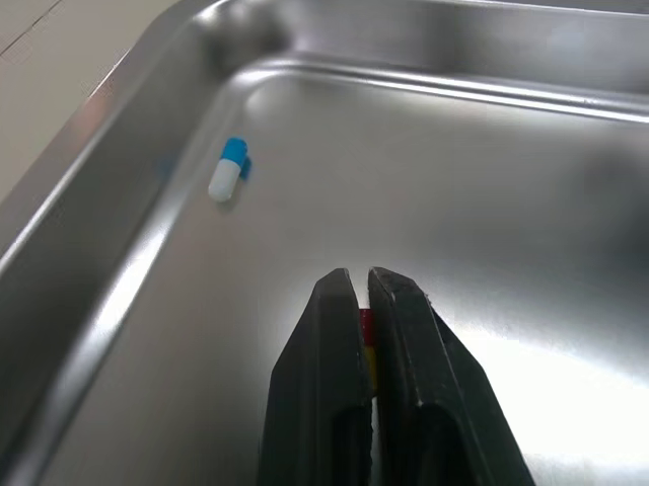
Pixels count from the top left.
camera-to-spot at 37,268 distance	9.6 centimeters
far object the spot at 94,451 vs the spot at 164,185	The spot at 164,185
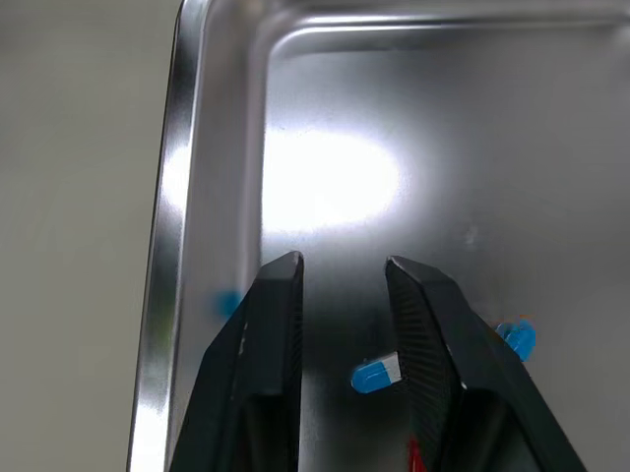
camera-to-blue-white capsule near 377,375 distance	11.5 centimeters
far object the spot at 241,332 vs the spot at 623,29	The spot at 623,29
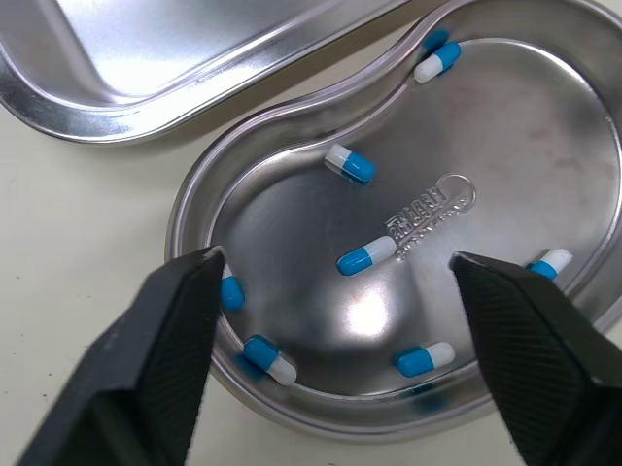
camera-to-blue-whites near 367,256 distance	13.3 centimeters
far object the spot at 146,62 vs the spot at 598,341	The spot at 146,62
